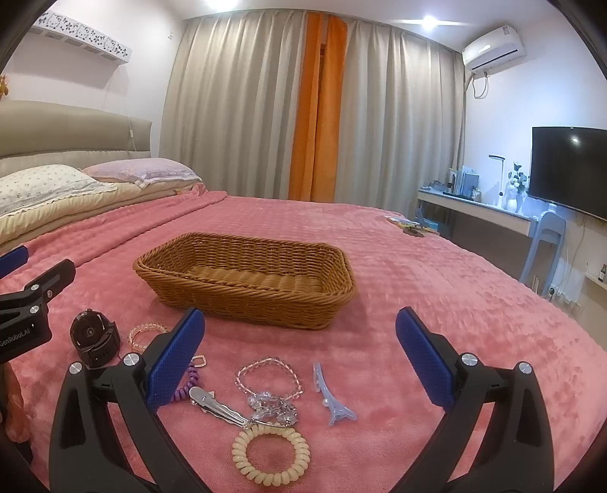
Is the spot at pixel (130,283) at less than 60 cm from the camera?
yep
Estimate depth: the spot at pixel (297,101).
Approximately 184.0 cm.
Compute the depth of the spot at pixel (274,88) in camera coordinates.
It's roughly 179.7 cm from the lens.
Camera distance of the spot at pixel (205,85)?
It's about 176.5 cm away.
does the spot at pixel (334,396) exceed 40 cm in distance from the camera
nope
